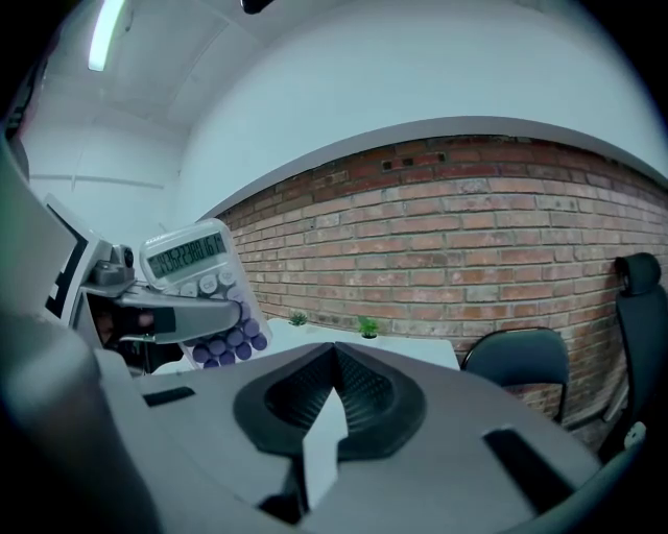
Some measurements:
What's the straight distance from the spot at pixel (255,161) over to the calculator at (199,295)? 75.5 cm.
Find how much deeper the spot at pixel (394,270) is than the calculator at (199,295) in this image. 40.2 cm.
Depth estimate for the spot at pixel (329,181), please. 60.4 cm.
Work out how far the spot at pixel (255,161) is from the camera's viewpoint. 61.0 cm.
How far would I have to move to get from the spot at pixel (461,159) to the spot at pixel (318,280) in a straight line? 69.5 cm.
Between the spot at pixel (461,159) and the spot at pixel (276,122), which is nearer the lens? The spot at pixel (461,159).
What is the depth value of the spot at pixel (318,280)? 65.0 cm.
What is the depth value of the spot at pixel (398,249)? 50.2 cm.
